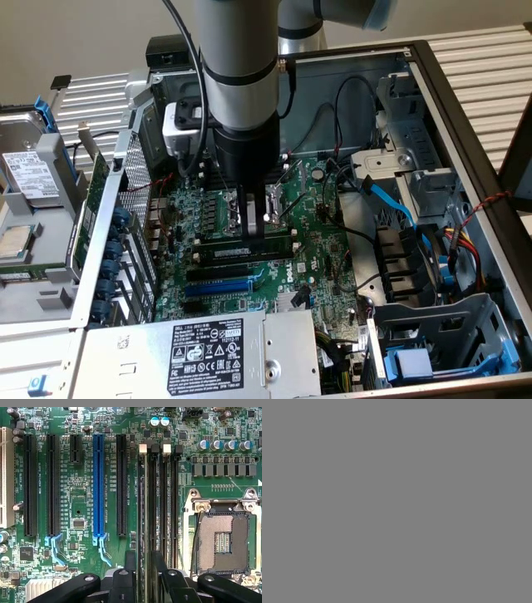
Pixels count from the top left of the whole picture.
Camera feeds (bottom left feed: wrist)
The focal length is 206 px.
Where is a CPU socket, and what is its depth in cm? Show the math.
Position in the image: (221, 540)
Endpoints: (198, 543), (247, 543)
Size in pixels = 247 - 198 = 49 px
True size ≈ 4.8 cm
Distance from the camera = focal length · true size / size in pixels = 206 · 4.8 / 49 = 20.2 cm
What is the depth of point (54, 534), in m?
0.179
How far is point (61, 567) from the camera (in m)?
0.187
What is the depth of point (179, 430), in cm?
19.3
